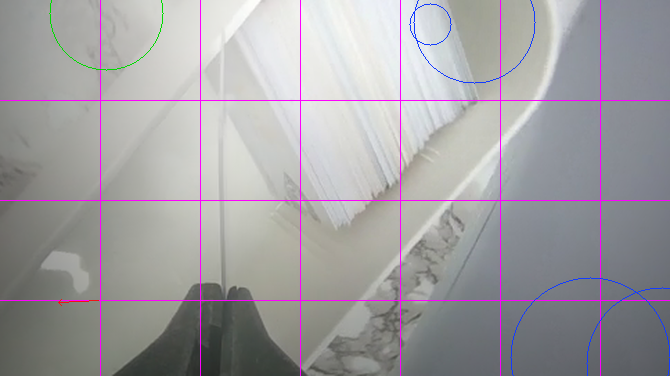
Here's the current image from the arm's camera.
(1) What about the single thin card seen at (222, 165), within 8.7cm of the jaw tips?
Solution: no
